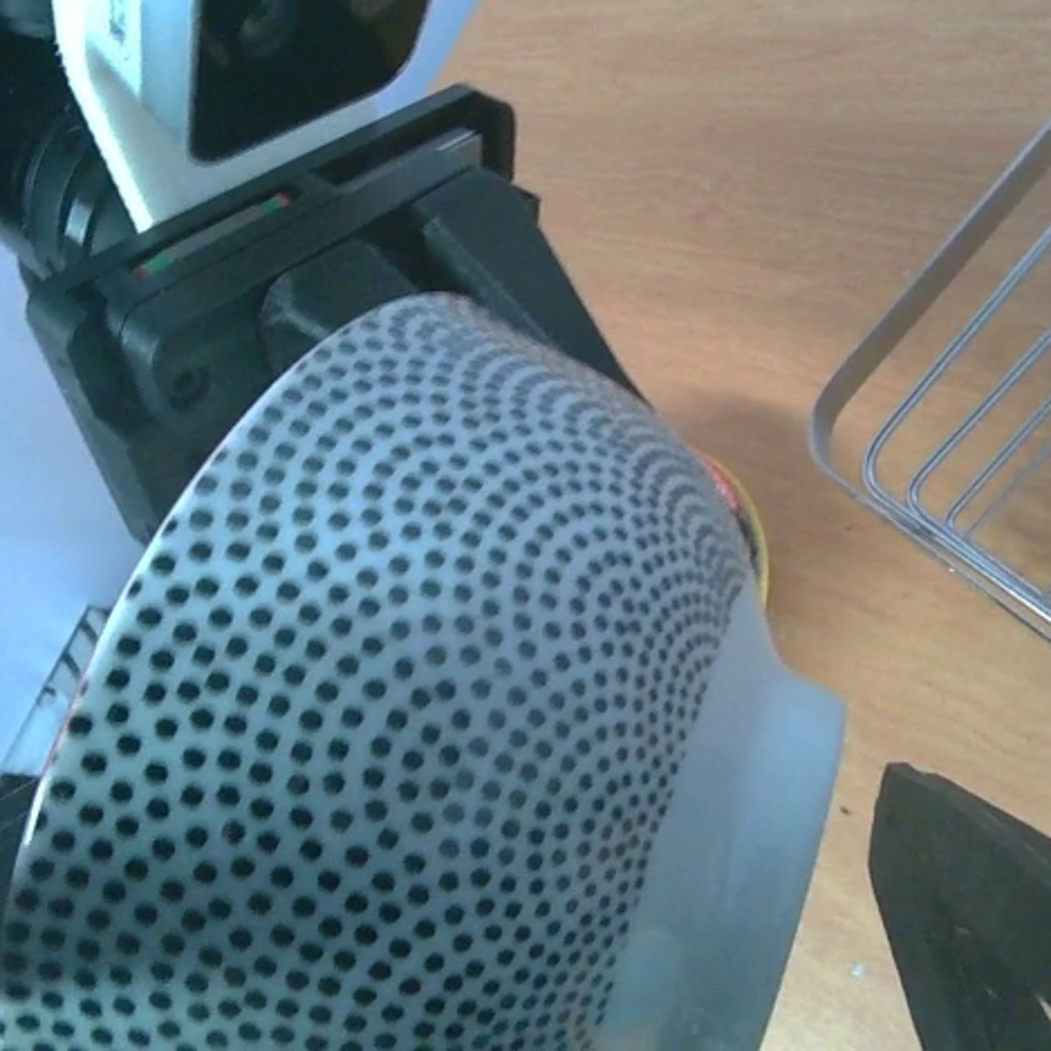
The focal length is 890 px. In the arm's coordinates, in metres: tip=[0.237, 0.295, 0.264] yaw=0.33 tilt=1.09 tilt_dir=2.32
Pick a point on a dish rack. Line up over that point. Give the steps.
Dish rack: at (1022, 413)
Going straight down, the gripper lands at: (496, 821)
Offset right in the image: about 0.049 m
Offset up in the image: about 0.168 m
Image right, in the arm's axes = (cos(yaw), sin(yaw)) = (cos(0.33), sin(0.33)) = (0.946, 0.324)
Image up, in the arm's axes = (-sin(yaw), cos(yaw)) = (-0.324, 0.946)
Move = offset right * image right + offset up * image up = 0.049 * (0.946, 0.324) + 0.168 * (-0.324, 0.946) = (-0.008, 0.175) m
New position = tip + move = (0.237, 0.295) + (-0.008, 0.175) = (0.229, 0.470) m
Length of the move = sqrt((-0.008)^2 + 0.175^2) = 0.175 m
Lined up before the move (within 0.02 m)? 0.175 >= 0.02, so no
